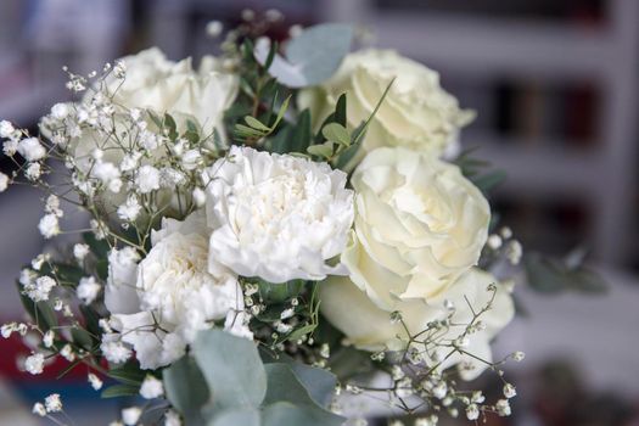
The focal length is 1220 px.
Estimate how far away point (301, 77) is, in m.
0.618
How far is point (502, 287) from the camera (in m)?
0.599
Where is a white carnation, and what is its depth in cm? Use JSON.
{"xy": [172, 293], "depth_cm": 50.4}
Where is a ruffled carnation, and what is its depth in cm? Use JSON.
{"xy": [276, 216], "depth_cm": 50.3}
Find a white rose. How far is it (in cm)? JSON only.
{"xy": [419, 317], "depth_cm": 55.2}
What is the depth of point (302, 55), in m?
0.626
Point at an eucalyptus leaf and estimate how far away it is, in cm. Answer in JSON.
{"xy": [308, 55], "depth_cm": 62.7}
